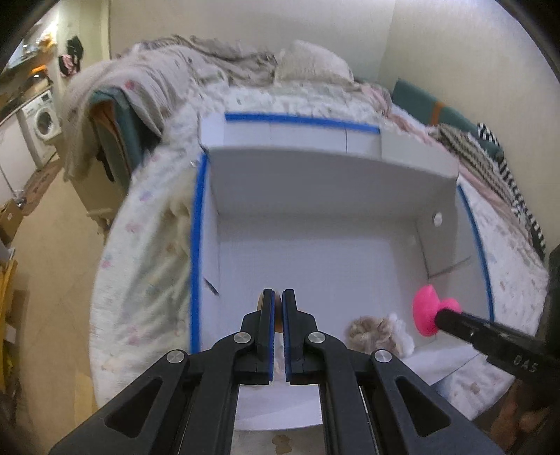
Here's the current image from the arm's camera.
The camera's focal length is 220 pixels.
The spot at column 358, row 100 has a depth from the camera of 0.832 m.
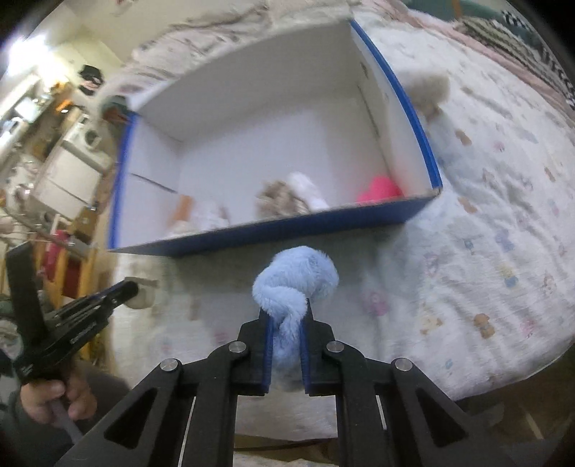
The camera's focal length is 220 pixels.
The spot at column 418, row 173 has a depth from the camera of 0.139 m.
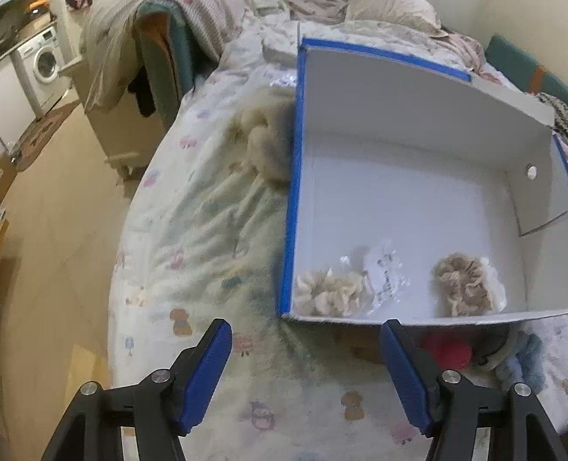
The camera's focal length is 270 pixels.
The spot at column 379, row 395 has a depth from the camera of 0.193 m.
